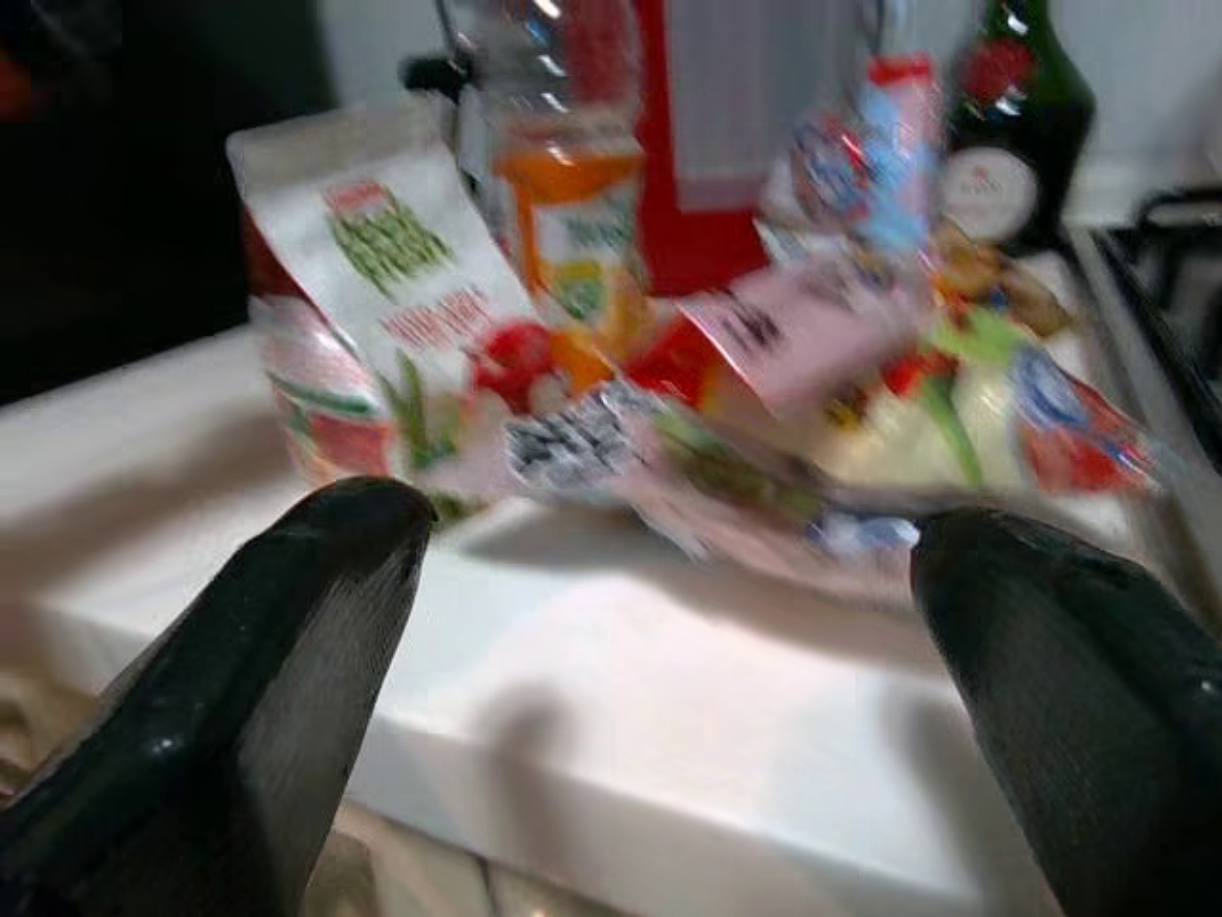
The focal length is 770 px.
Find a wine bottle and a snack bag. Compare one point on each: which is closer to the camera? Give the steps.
Wine bottle: at (1020, 115), depth: about 43.1 cm
Snack bag: at (367, 230), depth: about 22.0 cm
Compare the depths: 22.0 < 43.1
Closer to the camera: snack bag
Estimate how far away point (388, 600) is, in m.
0.09
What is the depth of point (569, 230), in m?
0.26
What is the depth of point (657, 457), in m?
0.20
